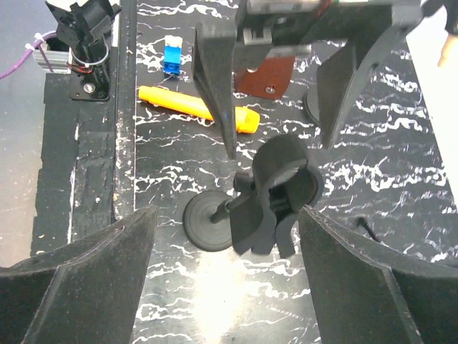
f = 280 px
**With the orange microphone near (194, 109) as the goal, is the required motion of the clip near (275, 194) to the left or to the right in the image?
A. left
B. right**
A

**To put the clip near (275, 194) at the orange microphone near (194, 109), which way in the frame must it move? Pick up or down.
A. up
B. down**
A

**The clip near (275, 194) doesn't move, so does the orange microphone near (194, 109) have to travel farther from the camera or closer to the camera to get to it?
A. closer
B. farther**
A

